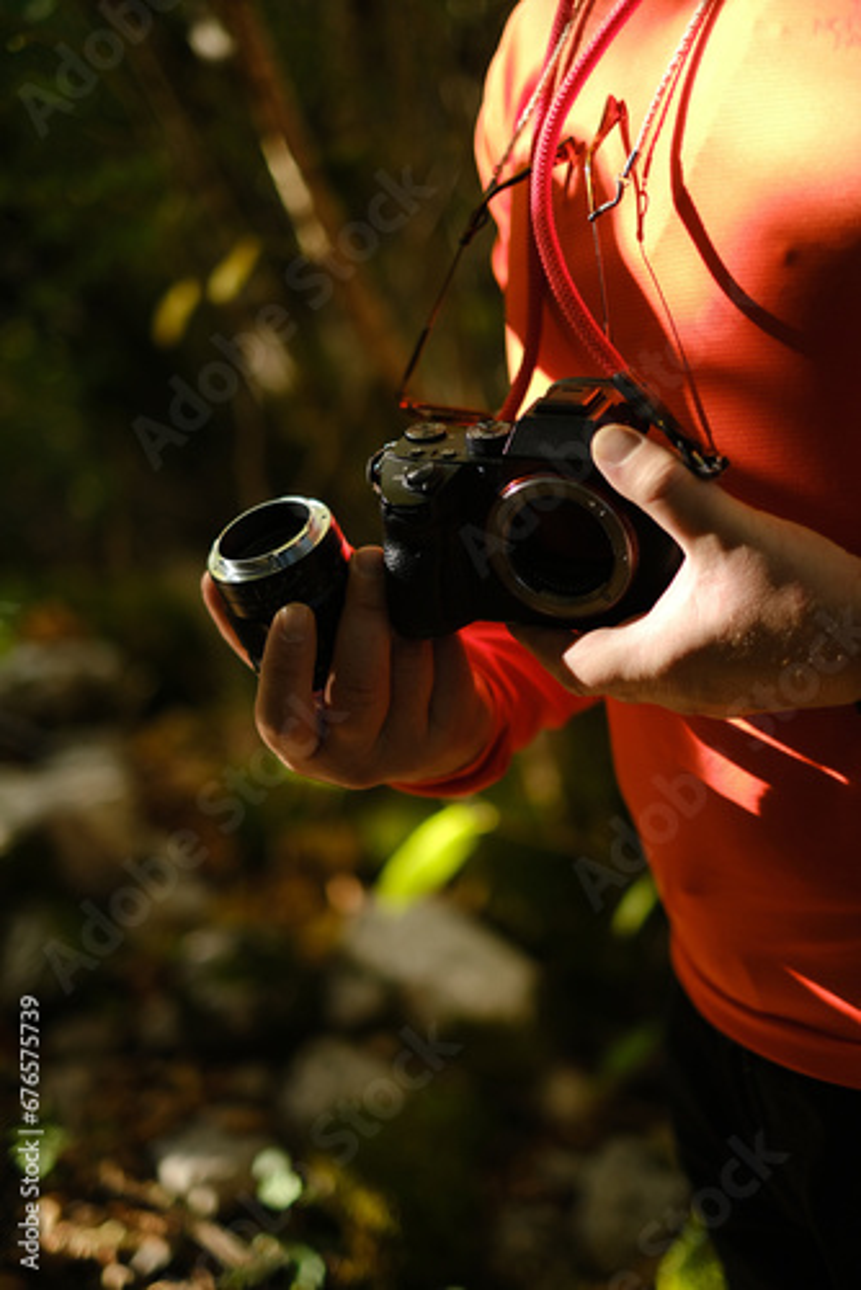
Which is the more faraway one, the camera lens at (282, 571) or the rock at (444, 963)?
rock

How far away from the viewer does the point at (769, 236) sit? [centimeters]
44.5

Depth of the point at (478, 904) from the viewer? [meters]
1.206

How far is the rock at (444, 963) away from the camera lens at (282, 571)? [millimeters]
690

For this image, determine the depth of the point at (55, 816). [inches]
47.8

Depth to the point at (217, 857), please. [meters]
1.326

